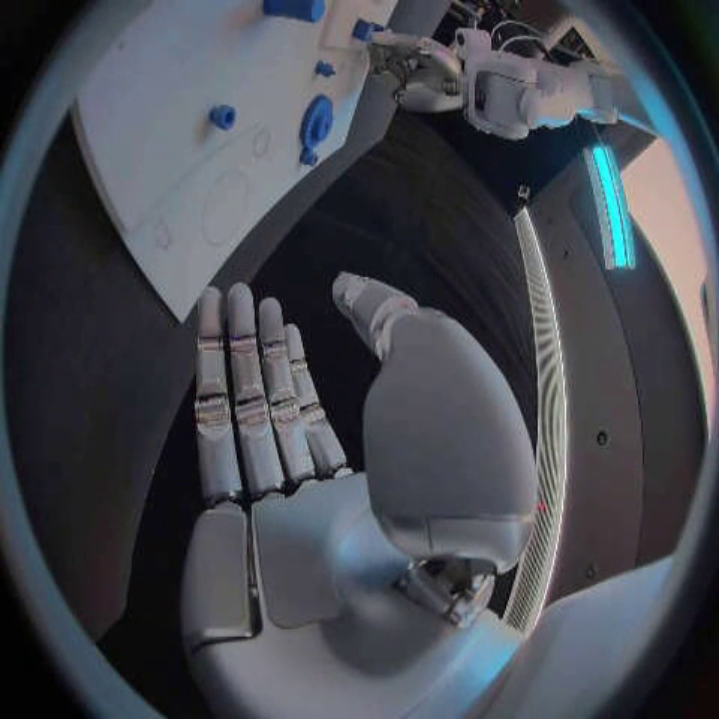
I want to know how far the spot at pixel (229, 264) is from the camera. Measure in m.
It's about 0.224 meters away.
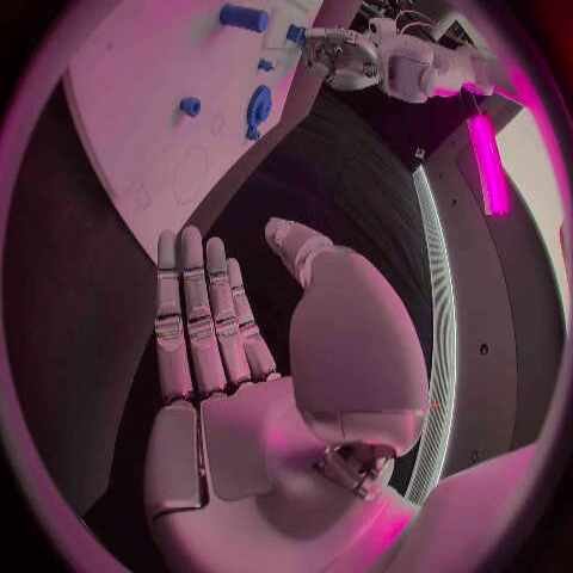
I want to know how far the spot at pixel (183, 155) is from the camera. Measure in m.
It's about 0.135 meters away.
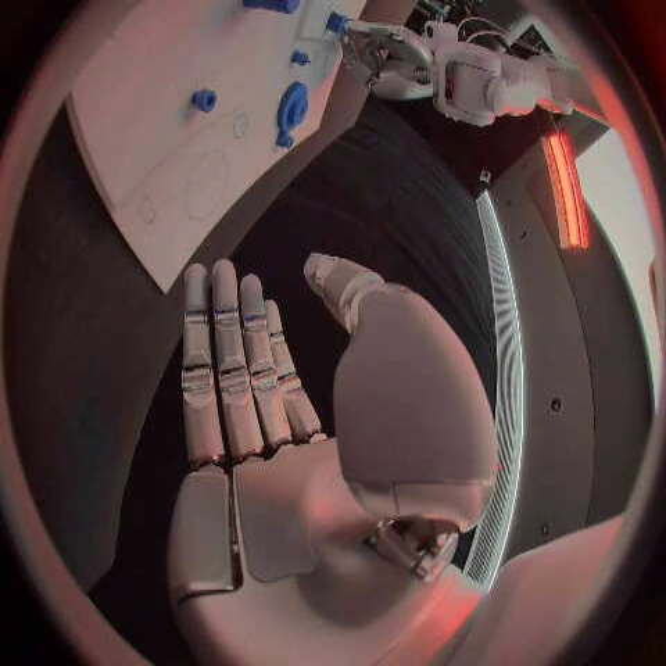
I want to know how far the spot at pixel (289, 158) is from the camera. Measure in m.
It's about 0.309 meters away.
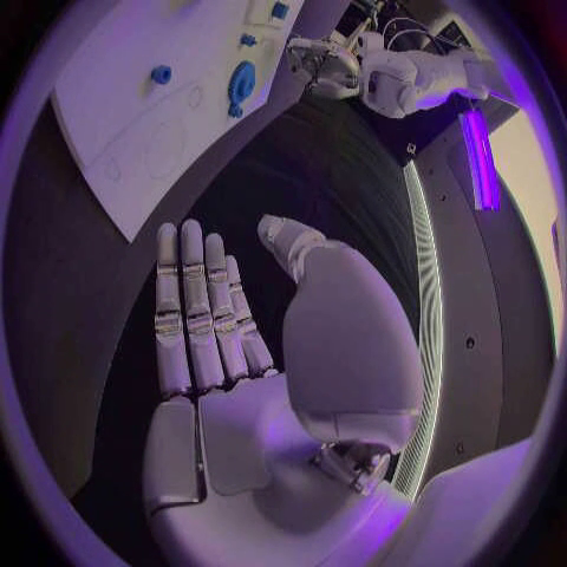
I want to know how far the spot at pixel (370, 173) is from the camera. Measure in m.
It's about 1.268 meters away.
